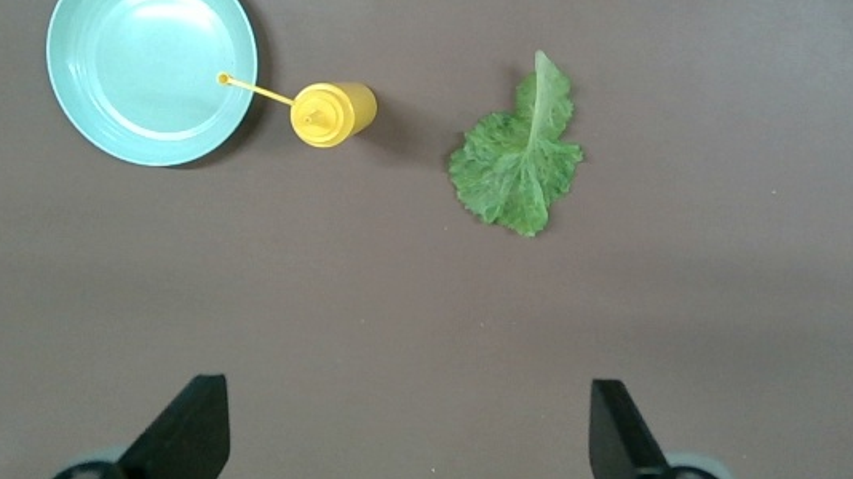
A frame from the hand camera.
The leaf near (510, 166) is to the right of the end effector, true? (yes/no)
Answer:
yes
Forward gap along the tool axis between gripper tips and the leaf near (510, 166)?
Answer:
43.2 cm
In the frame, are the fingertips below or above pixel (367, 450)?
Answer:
above
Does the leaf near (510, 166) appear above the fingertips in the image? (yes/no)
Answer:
yes
